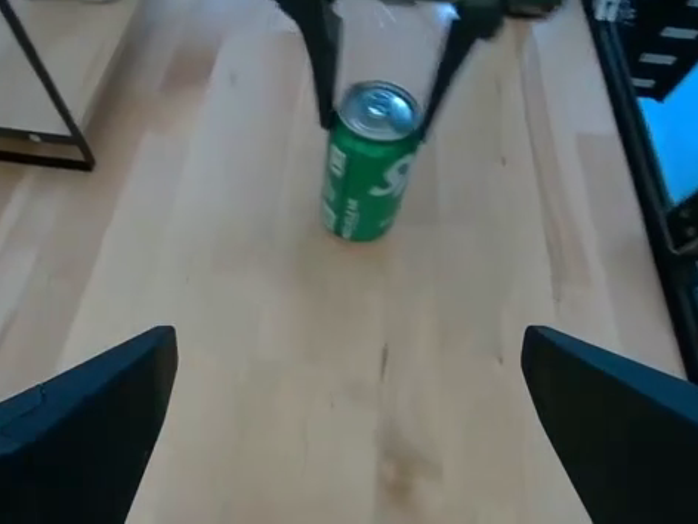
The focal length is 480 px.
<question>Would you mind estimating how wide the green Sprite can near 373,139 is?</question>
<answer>5.7 cm.</answer>
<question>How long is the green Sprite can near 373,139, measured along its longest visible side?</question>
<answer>12.8 cm.</answer>
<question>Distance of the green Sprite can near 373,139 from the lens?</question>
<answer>31.2 cm.</answer>
